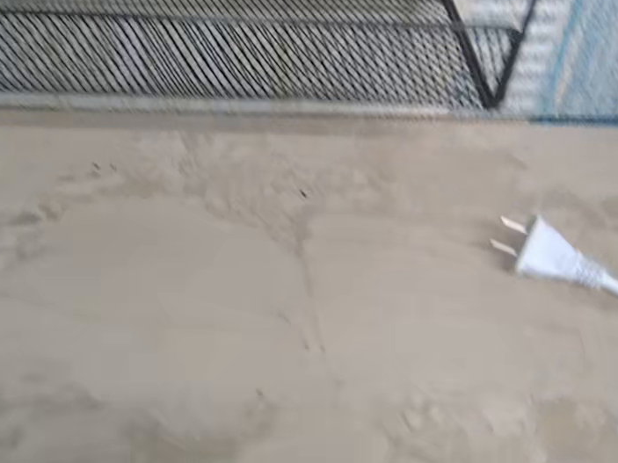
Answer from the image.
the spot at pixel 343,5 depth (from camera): 16 in
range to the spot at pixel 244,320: 11 in
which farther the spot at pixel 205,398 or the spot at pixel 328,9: the spot at pixel 328,9
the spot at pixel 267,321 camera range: 11 in
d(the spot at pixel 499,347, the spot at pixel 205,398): 5 in
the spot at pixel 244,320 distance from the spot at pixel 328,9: 9 in
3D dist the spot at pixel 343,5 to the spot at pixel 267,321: 9 in
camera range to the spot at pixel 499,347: 11 in
